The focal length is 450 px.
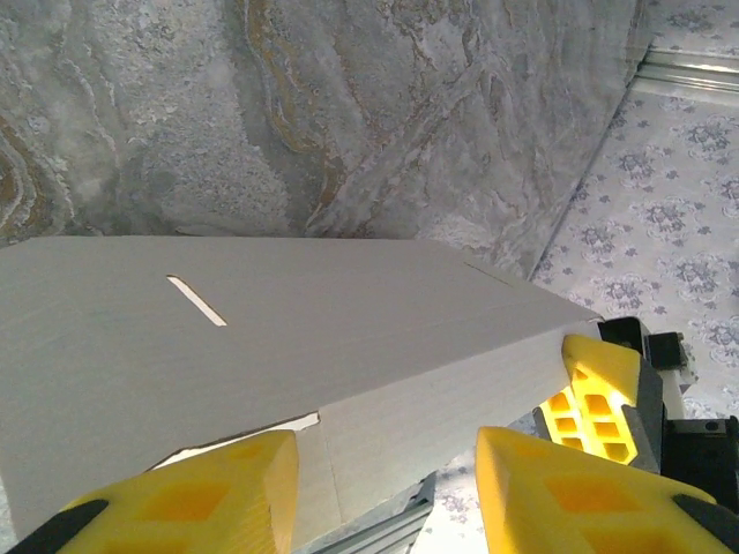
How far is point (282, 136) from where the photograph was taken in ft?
0.79

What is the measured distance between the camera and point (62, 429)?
90mm

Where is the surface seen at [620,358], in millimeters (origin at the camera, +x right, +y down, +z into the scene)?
(118, 39, 217)

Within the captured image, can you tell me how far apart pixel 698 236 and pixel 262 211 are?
22.98 inches

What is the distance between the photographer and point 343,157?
278 mm

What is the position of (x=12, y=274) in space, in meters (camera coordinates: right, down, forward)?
(-0.114, -0.001, 0.140)

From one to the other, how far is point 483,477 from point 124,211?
187 mm

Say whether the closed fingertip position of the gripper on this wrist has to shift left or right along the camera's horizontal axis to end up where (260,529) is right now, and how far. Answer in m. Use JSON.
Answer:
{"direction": "left", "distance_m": 0.019}

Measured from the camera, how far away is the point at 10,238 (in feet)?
0.57

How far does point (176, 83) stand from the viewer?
7.56 inches

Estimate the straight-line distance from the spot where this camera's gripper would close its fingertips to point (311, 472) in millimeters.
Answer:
27

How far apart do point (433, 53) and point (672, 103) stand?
0.51m

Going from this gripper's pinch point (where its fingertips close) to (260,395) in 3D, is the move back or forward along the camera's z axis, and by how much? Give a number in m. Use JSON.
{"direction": "forward", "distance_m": 0.020}

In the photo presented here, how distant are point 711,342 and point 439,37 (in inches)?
20.24

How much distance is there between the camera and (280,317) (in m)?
0.15

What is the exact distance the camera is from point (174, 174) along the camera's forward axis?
20.8 cm

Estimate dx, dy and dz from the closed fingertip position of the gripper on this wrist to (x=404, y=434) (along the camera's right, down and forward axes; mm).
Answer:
(7, 11, 41)

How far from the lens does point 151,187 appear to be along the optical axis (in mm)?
203

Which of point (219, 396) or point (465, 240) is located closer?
point (219, 396)

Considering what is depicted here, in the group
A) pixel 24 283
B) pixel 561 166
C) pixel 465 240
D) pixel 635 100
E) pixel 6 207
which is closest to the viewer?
pixel 24 283

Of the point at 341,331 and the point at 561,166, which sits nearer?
the point at 341,331

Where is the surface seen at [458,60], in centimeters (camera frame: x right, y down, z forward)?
(5.9, -15.3, 31.7)

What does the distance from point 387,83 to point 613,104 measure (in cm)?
41.3

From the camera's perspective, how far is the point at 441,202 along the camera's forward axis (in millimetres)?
376

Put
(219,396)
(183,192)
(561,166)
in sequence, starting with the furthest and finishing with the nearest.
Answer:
(561,166)
(183,192)
(219,396)

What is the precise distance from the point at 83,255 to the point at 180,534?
5.45 inches

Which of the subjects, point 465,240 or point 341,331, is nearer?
point 341,331
